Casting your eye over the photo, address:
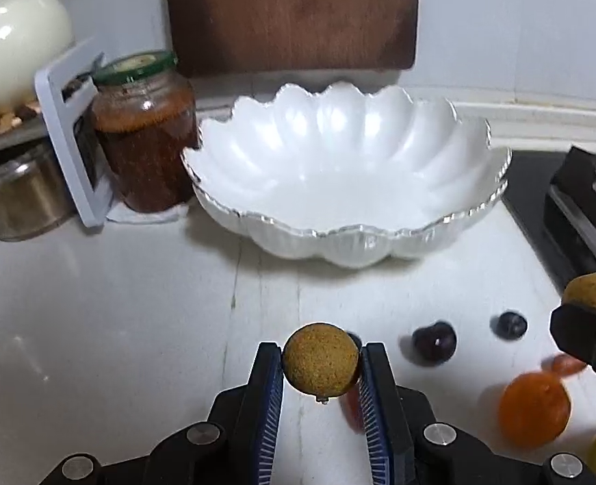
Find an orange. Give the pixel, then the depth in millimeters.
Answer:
(534, 409), 186 millimeters

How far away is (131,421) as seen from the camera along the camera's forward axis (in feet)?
0.766

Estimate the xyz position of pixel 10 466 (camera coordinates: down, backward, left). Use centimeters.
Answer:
(14.5, -20.0, 19.2)

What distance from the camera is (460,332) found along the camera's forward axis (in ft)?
0.886

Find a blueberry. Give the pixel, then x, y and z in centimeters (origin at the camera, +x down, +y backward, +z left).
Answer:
(512,325), at (5.6, -25.6, -14.5)

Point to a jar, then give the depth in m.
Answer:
[148,132], 0.345 m

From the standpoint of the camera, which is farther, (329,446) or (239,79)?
(239,79)

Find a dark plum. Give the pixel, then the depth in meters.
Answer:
(433, 342), 0.243 meters

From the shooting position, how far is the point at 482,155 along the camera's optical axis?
1.185 feet

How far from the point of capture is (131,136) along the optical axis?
1.122ft

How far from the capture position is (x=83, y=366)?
0.266m

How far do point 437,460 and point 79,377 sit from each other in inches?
10.53

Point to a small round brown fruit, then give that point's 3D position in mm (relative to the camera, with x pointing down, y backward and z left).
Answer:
[322,359], at (32, -110, -6)

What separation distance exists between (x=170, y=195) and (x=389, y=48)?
27.7 centimetres

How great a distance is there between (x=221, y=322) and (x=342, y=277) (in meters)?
0.098

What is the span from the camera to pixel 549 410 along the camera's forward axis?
0.601 feet

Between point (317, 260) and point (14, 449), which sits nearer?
point (14, 449)

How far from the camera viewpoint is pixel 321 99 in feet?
1.530

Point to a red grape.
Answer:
(565, 365)

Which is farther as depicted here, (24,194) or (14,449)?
(24,194)

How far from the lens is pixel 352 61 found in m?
0.429

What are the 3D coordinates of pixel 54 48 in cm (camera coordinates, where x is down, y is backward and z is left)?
(-19.3, -33.9, 24.7)

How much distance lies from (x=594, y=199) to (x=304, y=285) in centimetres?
26.8
